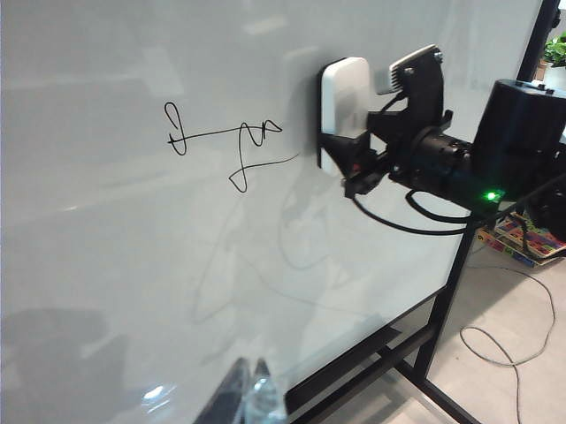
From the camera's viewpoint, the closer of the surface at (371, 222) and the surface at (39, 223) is the surface at (39, 223).
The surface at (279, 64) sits 40.5 cm from the camera.
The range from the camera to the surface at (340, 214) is 58.4 cm.
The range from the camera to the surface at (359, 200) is 60.2 cm.
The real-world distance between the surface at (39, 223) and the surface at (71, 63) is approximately 12.9 cm.
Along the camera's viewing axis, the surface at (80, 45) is 29.0 cm out.
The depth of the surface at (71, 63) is 29.1 cm.
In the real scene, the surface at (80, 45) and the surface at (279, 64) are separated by 18.3 cm, point to point.
